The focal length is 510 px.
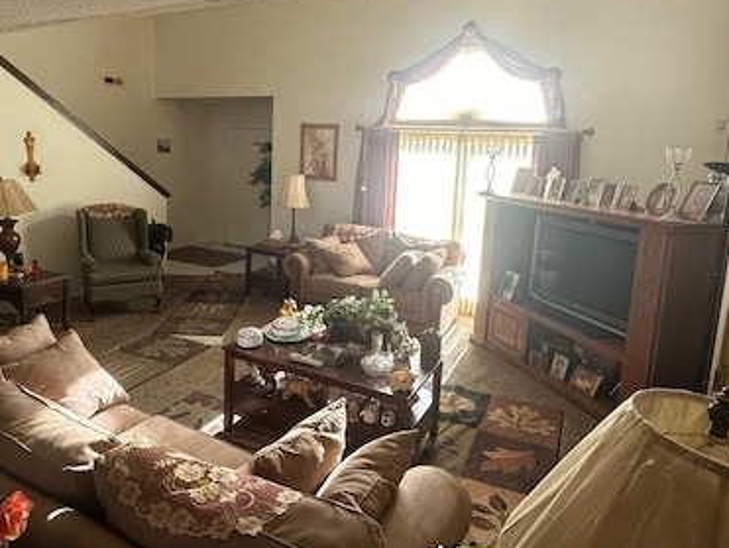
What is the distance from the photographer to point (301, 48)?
5359 mm

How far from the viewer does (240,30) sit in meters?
5.66

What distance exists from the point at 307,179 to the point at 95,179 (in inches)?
85.1

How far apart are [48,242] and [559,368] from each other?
4478mm

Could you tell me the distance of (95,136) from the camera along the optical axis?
473 cm

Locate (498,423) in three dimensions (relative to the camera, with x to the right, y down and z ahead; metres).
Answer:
(0.76, 0.84, 3.06)

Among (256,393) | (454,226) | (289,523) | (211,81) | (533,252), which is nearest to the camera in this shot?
(289,523)

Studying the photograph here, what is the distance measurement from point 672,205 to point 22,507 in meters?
3.34

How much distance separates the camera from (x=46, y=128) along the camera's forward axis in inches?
169

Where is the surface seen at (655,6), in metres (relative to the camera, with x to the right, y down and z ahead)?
(2.31, -2.15, 3.92)

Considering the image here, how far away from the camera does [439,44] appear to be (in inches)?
185

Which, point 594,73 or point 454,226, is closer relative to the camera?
point 594,73

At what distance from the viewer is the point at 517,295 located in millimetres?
3933

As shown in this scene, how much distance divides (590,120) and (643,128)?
0.40 metres

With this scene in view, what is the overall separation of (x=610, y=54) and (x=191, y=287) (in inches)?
177

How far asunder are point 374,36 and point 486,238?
246 cm

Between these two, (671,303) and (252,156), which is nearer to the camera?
(671,303)

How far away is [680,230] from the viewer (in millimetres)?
2811

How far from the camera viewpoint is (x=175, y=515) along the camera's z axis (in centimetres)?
107

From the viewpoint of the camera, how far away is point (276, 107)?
220 inches

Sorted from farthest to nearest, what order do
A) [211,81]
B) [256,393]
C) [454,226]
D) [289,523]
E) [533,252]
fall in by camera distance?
[211,81]
[454,226]
[533,252]
[256,393]
[289,523]

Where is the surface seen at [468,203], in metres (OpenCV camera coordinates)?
(0.99, -0.72, 4.89)

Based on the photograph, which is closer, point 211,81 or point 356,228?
point 356,228
